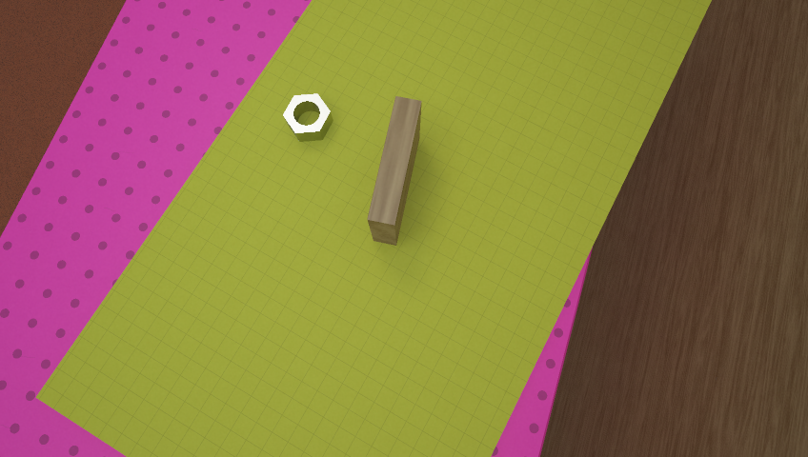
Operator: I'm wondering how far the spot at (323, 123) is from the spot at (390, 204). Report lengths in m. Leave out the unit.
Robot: 0.128
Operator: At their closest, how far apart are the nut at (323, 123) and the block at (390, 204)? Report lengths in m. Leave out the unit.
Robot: 0.064
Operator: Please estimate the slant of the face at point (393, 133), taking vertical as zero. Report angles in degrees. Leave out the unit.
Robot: 90
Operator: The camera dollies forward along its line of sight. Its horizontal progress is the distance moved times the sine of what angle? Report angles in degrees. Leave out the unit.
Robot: 14
